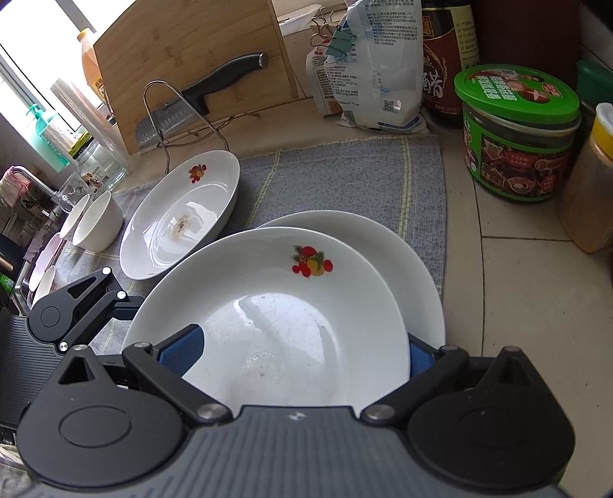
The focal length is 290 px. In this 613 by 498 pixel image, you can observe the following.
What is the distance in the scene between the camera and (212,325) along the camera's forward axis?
0.569 ft

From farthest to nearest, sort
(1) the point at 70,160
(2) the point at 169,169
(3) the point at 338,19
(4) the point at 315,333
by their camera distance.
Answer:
(1) the point at 70,160
(2) the point at 169,169
(3) the point at 338,19
(4) the point at 315,333

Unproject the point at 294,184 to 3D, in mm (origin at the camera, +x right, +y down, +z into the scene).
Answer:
(-2, -77, 274)

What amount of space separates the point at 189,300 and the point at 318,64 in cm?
28.6

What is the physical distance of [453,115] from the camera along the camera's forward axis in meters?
0.217

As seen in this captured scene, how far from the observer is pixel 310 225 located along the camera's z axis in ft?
0.590

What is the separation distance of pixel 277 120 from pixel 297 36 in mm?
126

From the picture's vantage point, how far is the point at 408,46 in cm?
17.0

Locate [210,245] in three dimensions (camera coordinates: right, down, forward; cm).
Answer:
(-5.4, -1.1, 17.3)

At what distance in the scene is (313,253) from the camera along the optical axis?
155 mm

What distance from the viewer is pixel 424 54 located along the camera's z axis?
0.180 metres

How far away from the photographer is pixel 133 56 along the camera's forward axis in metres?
0.298

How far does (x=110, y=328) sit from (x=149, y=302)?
0.185 metres

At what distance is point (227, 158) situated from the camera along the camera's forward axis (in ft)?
0.997

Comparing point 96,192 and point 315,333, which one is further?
point 96,192

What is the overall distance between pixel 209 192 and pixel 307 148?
125mm
